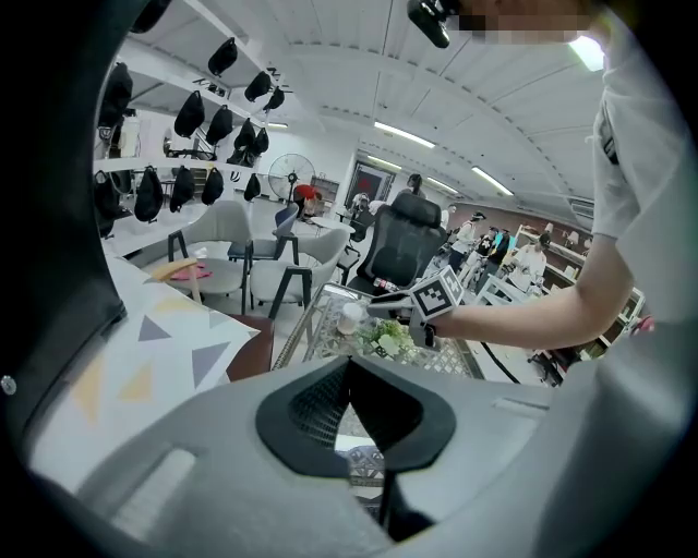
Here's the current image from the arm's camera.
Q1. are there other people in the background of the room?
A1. yes, there are several

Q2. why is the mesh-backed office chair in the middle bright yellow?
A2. it's not yellow, it's black

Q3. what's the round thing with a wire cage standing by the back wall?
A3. a fan

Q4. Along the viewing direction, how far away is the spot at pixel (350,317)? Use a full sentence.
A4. Along the camera's viewing axis, the spot at pixel (350,317) is 419 mm out.

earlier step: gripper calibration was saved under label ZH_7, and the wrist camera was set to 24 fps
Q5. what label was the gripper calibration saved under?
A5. the gripper calibration was saved under label ZH_7.

